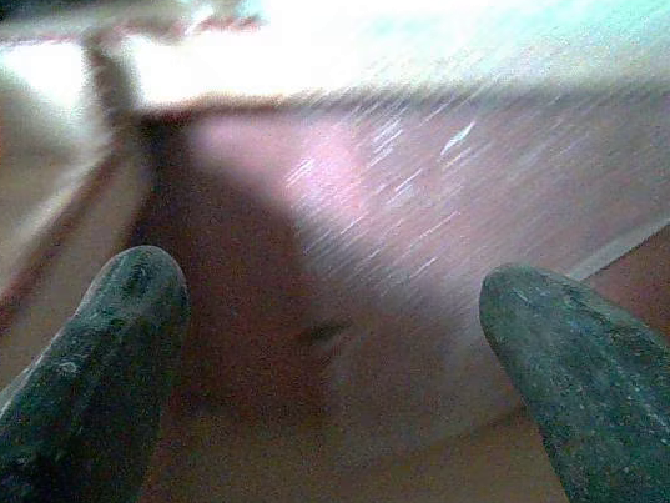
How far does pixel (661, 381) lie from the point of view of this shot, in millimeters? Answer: About 63 millimeters
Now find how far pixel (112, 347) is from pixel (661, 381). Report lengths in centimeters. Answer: About 7.0 centimeters
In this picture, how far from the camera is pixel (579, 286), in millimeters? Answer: About 87 millimeters
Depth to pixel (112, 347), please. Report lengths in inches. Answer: About 2.6 inches
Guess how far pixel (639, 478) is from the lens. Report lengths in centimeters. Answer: About 6.2 centimeters
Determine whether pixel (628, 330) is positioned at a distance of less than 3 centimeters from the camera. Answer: No
